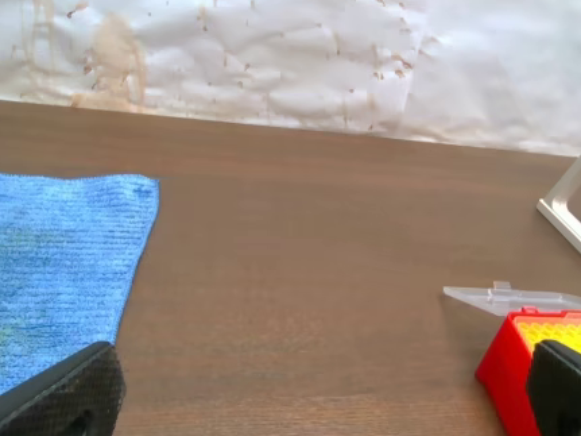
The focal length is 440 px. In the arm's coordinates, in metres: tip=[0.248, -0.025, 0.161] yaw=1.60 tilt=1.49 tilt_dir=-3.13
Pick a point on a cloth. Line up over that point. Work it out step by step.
Cloth: pixel (2, 288)
Spot straight below the gripper: below the picture
Error right in the picture ≈ -0.200 m
Error up in the picture ≈ 0.148 m
Picture right, in the arm's axes = (cos(yaw), sin(yaw)) = (cos(1.60), sin(1.60)) = (-0.029, 1.000)
Picture up, in the arm's axes = (-sin(yaw), cos(yaw)) = (-1.000, -0.029)
Move = error right × picture right + error up × picture up = -0.200 × (-0.029, 1.000) + 0.148 × (-1.000, -0.029) = (-0.142, -0.204) m
Target = tip + move = (0.248, -0.025) + (-0.142, -0.204) = (0.106, -0.229) m
Length of the move = √((-0.142)² + (-0.204)²) = 0.249 m
Lined up before moving (within 0.02 m)? 0.249 ≥ 0.02, so no
